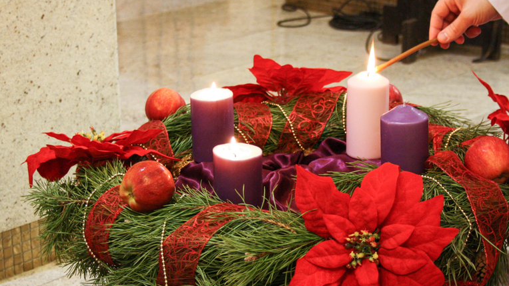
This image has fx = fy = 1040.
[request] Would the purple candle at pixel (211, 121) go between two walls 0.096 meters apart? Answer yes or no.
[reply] yes
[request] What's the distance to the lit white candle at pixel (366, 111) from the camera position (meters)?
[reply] approx. 1.57 meters
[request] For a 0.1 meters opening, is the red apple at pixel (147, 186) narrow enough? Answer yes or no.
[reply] yes
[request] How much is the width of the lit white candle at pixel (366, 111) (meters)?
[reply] approx. 0.06 meters
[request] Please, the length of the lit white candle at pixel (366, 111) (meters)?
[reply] approx. 0.17 meters
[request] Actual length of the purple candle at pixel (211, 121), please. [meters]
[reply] approx. 0.12 meters
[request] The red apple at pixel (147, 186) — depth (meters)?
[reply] approx. 1.42 meters
